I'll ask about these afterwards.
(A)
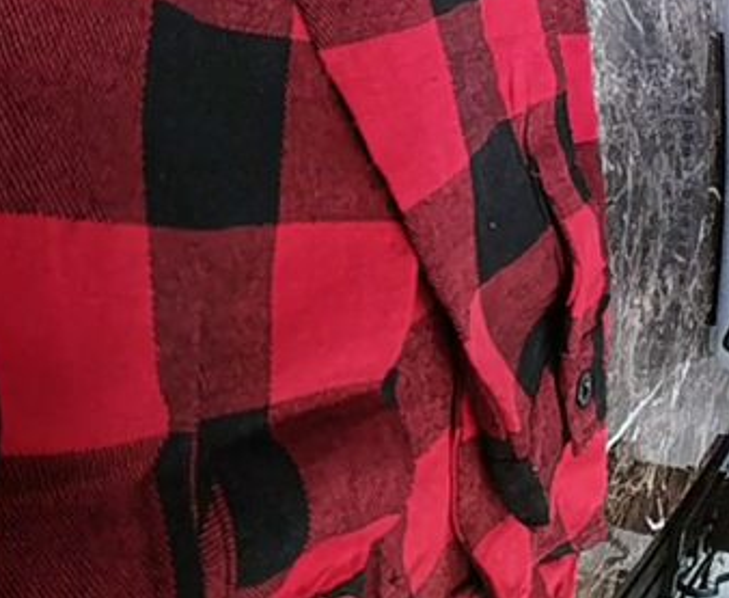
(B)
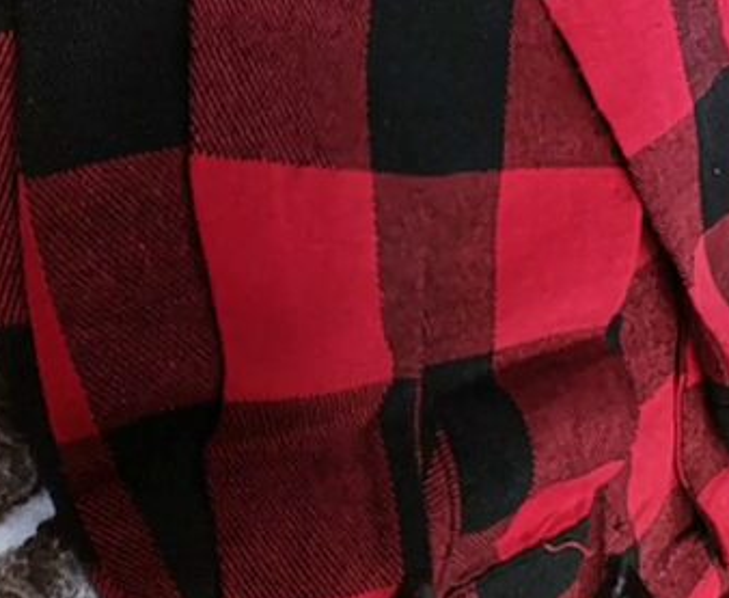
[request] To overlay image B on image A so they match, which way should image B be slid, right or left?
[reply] left
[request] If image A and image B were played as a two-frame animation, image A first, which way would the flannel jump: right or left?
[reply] right
